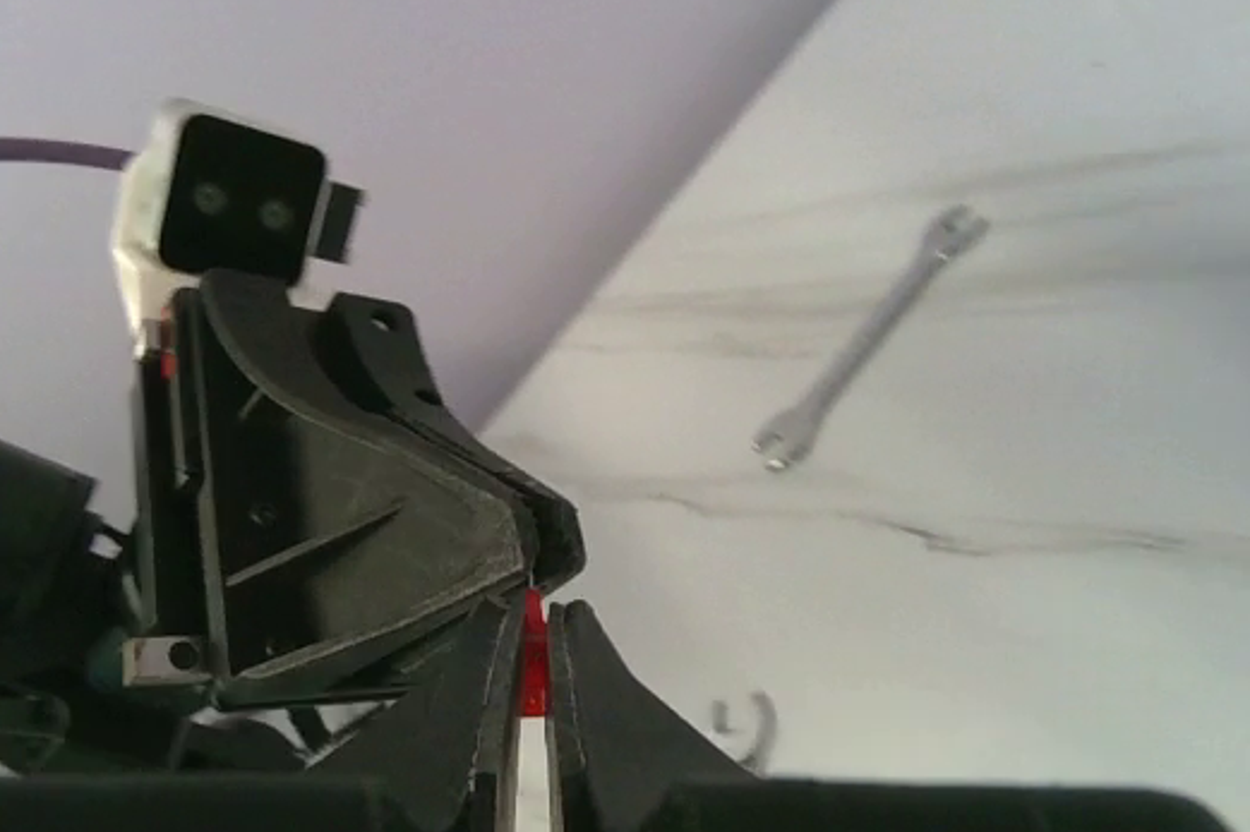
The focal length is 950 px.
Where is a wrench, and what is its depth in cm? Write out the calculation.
Location: (788, 437)
Endpoints: (766, 464), (973, 212)
Apparent size = √((973 − 766)² + (464 − 212)²) = 326 px
Actual size ≈ 15.6 cm
Distance = focal length × actual size / apparent size = 950 × 15.6 / 326 = 45.5 cm
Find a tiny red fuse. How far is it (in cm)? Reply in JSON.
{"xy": [536, 641], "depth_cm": 12.3}
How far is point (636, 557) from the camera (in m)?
0.525
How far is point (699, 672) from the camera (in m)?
0.448
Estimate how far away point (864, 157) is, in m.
0.540
